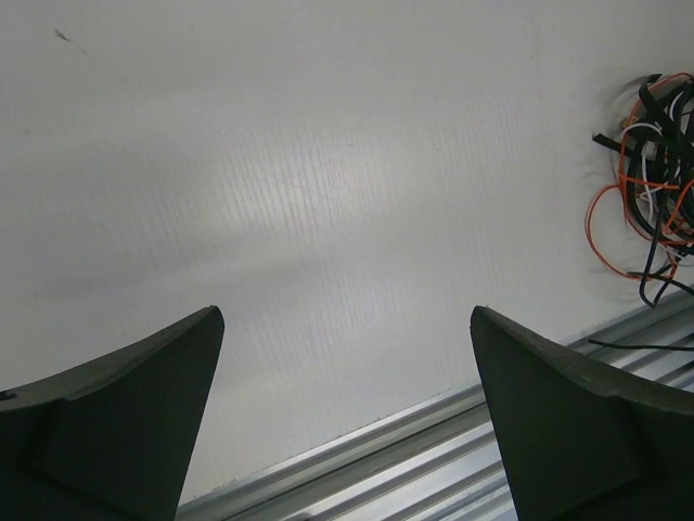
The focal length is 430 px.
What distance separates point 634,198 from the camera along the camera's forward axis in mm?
343

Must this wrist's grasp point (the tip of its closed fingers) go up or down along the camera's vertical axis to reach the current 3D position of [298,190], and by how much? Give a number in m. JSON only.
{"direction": "up", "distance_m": 0.067}

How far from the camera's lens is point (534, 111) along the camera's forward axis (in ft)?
1.00

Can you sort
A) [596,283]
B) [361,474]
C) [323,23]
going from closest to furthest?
[323,23] < [361,474] < [596,283]

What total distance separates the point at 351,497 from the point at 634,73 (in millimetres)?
393

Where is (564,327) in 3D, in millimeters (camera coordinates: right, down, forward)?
(193, 46, 349)

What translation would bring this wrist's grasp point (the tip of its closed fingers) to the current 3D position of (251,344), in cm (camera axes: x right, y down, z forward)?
(-5.0, 2.8, 11.7)

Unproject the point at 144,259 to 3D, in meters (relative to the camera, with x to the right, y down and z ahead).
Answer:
(-0.106, -0.007, 0.241)

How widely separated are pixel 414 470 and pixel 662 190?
0.30 meters

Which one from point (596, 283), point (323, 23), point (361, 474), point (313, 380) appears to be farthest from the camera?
point (596, 283)

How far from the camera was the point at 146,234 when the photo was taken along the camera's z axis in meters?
0.24

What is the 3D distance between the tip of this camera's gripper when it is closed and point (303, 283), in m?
0.12

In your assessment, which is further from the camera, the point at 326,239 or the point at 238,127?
the point at 326,239

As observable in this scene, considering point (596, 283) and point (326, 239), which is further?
point (596, 283)

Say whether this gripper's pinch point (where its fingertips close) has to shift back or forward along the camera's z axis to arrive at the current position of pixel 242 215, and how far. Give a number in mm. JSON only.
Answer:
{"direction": "forward", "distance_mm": 104}

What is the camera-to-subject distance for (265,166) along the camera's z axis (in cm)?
25.4

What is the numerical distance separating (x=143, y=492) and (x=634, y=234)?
0.41m

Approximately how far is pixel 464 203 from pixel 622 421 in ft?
0.82

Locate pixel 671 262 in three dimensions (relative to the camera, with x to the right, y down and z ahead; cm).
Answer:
(30.7, -1.0, 37.2)

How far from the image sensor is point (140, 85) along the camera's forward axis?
228 mm

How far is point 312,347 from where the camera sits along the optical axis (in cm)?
28.0

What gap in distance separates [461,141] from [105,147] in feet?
0.72

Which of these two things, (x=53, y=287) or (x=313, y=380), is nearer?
(x=53, y=287)

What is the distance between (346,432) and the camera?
0.981 feet

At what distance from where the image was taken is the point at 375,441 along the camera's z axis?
30.9 cm

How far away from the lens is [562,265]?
1.102 ft

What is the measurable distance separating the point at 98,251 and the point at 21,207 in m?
0.04
